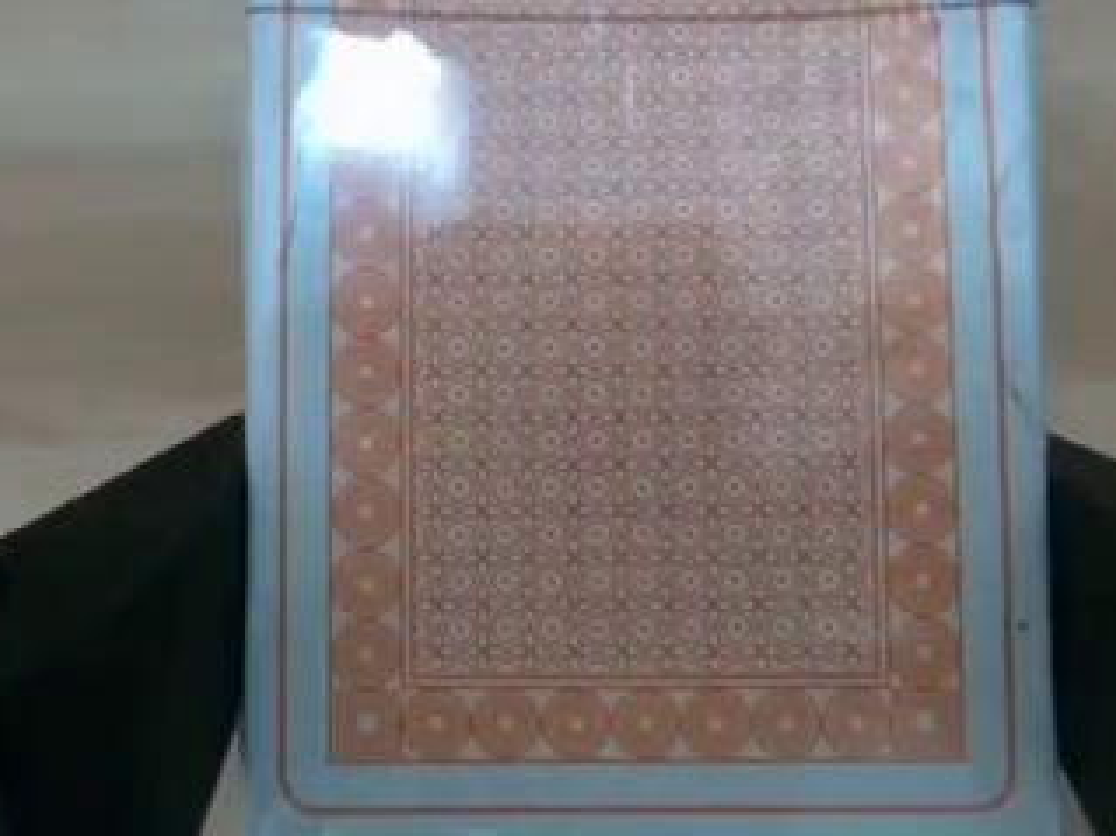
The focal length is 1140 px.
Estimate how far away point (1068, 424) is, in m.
0.152
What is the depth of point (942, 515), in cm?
8.8
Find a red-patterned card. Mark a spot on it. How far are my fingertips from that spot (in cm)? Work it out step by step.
Where the fingertips would meet: pixel (643, 463), depth ≈ 10.9 cm
Red-patterned card: pixel (652, 599), depth ≈ 8.8 cm
Forward = object depth − fingertip depth = 8.8 − 10.9 = -2.1 cm
Right of the fingertips ≈ -0.1 cm
Down from the fingertips ≈ 0.7 cm
Straight-line distance = √(forward² + right² + down²) = √((-2.1)² + (-0.1)² + 0.7²) = 2.2 cm
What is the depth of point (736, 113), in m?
0.092
